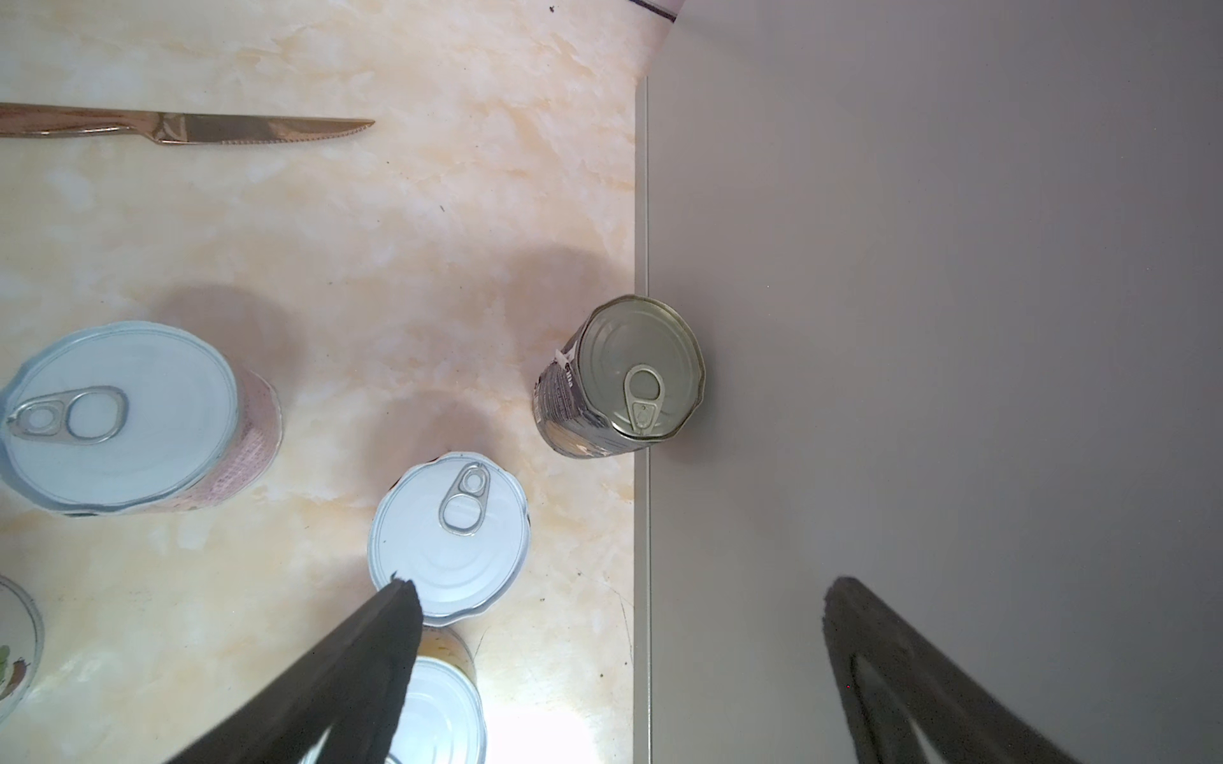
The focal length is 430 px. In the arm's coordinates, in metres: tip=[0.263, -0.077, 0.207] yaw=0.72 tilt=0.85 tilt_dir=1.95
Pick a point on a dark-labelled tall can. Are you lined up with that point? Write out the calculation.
Dark-labelled tall can: pixel (623, 378)
Spot straight below the gripper: (516, 557)
Offset right in the picture ≈ 0.041 m
Offset up in the picture ≈ 0.081 m
Picture right, in the arm's axes = (cos(yaw), sin(yaw)) = (cos(0.72), sin(0.72)) = (0.752, 0.659)
Picture up, in the arm's axes = (-sin(yaw), cos(yaw)) = (-0.659, 0.752)
Move = offset right * picture right + offset up * picture up = 0.041 * (0.752, 0.659) + 0.081 * (-0.659, 0.752) = (-0.023, 0.088) m
Goal = tip + move = (0.263, -0.077) + (-0.023, 0.088) = (0.240, 0.011) m
Distance to move = sqrt((-0.023)^2 + 0.088^2) = 0.091 m
Lined up (within 0.02 m)? 0.091 >= 0.02, so no
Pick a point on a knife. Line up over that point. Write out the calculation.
Knife: pixel (193, 128)
Spot straight below the gripper: (516, 557)
Offset right in the picture ≈ -0.203 m
Offset up in the picture ≈ 0.229 m
Picture right, in the arm's axes = (cos(yaw), sin(yaw)) = (cos(0.72), sin(0.72)) = (0.752, 0.659)
Picture up, in the arm's axes = (-sin(yaw), cos(yaw)) = (-0.659, 0.752)
Move = offset right * picture right + offset up * picture up = -0.203 * (0.752, 0.659) + 0.229 * (-0.659, 0.752) = (-0.304, 0.038) m
Goal = tip + move = (0.263, -0.077) + (-0.304, 0.038) = (-0.041, -0.039) m
Distance to move = sqrt((-0.304)^2 + 0.038^2) = 0.306 m
Lined up to begin with (within 0.02 m)? 0.306 >= 0.02, so no
